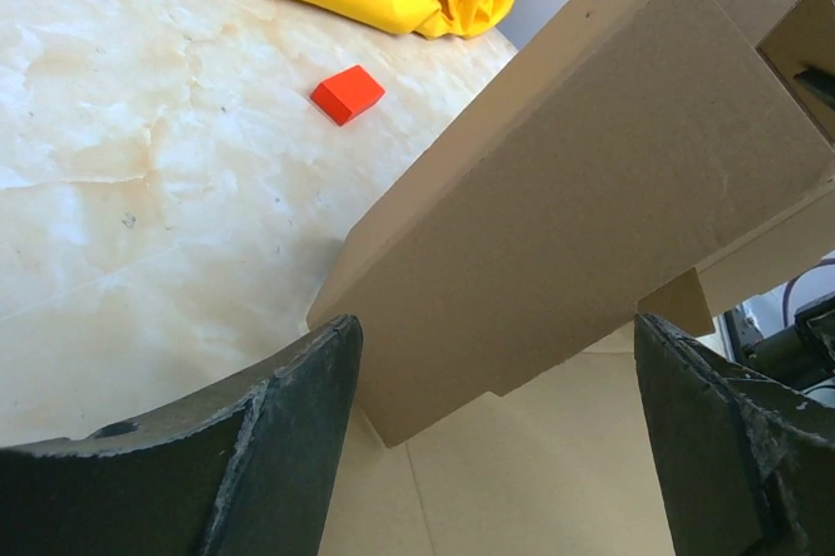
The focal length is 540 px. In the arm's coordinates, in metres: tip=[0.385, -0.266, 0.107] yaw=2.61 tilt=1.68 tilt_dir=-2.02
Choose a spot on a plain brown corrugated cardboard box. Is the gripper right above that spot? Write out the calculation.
Plain brown corrugated cardboard box: pixel (635, 151)
Where the gripper would land: (337, 458)
Error right in the image ≈ 0.006 m
Error up in the image ≈ 0.028 m
Image right, in the arm's axes = (cos(yaw), sin(yaw)) = (cos(2.61), sin(2.61)) = (-0.862, 0.507)
Image up, in the arm's axes = (-sin(yaw), cos(yaw)) = (-0.507, -0.862)
Move = error right · image right + error up · image up = 0.006 · (-0.862, 0.507) + 0.028 · (-0.507, -0.862) = (-0.019, -0.021) m
New position = tip + move = (0.385, -0.266) + (-0.019, -0.021) = (0.366, -0.287) m
Length of the move = √((-0.019)² + (-0.021)²) = 0.028 m
Lined up (within 0.02 m)? 0.028 ≥ 0.02, so no
